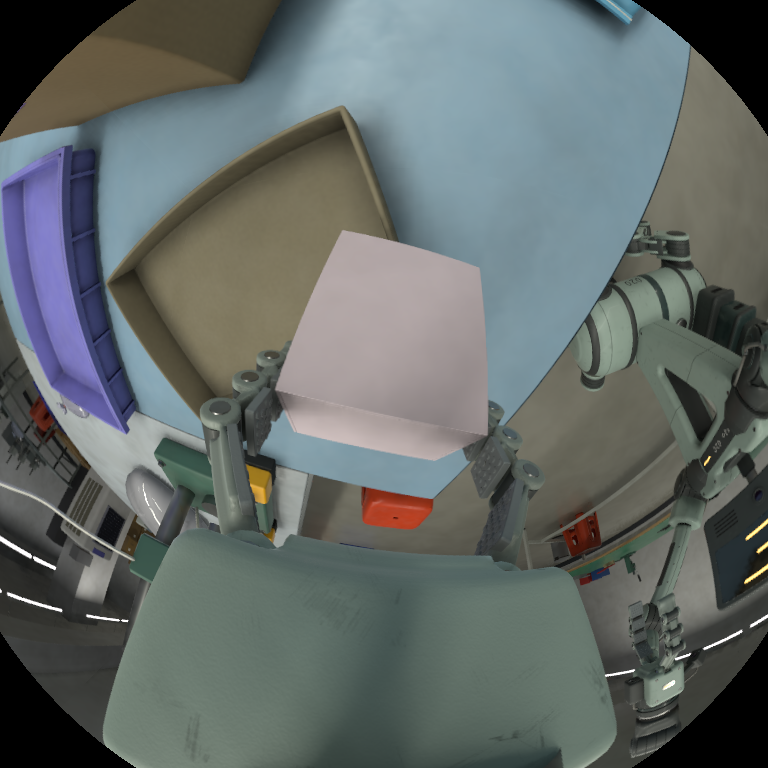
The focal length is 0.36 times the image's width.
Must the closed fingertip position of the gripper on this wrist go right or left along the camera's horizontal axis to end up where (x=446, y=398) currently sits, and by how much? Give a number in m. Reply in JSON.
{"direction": "right", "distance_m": 0.028}

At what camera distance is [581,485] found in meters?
2.019

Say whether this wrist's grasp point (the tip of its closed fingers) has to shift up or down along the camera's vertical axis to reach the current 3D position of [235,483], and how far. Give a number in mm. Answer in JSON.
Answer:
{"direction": "down", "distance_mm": 24}

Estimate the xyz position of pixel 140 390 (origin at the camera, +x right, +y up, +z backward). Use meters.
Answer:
(-0.506, -0.014, -0.415)

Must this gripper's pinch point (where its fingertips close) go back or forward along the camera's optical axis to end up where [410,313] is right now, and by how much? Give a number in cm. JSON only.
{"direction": "back", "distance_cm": 2.0}

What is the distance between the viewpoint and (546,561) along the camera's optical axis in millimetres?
4199

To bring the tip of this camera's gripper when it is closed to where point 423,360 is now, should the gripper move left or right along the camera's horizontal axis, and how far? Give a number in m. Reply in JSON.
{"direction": "right", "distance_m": 0.019}

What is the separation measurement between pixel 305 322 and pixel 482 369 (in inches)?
3.32

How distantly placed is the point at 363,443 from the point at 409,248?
0.391ft

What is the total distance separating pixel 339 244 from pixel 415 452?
0.420ft

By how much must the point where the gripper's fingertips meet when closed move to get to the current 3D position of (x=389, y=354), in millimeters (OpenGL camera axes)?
(4, 15, 32)

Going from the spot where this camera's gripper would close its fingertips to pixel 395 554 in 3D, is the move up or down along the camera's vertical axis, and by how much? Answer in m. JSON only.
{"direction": "down", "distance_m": 0.031}

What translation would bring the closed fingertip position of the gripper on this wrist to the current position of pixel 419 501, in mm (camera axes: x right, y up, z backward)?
(173, -568, -1096)

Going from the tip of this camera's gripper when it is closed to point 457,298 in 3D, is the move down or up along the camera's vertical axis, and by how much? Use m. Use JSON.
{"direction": "up", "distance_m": 0.048}

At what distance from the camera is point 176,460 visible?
0.481 meters

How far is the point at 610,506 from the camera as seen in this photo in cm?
246.8

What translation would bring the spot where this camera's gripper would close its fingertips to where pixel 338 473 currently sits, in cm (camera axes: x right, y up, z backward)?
(-8.9, -17.6, -37.3)

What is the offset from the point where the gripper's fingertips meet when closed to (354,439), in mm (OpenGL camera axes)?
(-15, -29, 1)

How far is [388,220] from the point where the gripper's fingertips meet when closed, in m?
0.138

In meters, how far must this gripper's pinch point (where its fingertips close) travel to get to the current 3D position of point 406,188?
0.197
